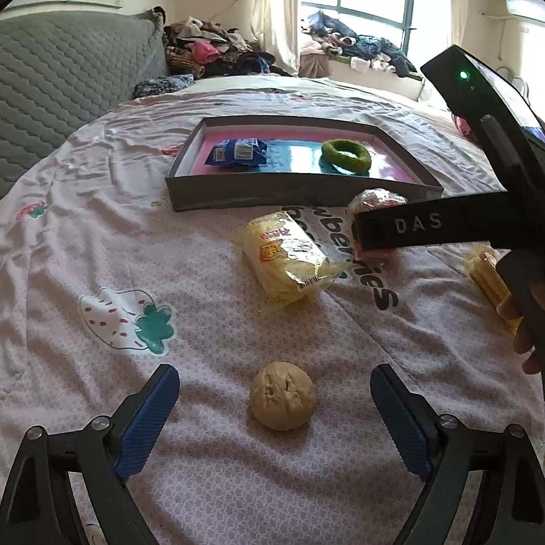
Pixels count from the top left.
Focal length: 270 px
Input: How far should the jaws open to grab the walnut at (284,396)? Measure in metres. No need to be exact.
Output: Approx. 0.03 m
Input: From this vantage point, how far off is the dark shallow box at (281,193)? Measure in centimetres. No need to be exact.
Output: Approx. 25 cm
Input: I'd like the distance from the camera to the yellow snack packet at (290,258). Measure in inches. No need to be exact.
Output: Approx. 6 in
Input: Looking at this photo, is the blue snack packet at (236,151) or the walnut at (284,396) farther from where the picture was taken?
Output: The blue snack packet
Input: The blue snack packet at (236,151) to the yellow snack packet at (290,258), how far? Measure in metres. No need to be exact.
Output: Approx. 0.19 m
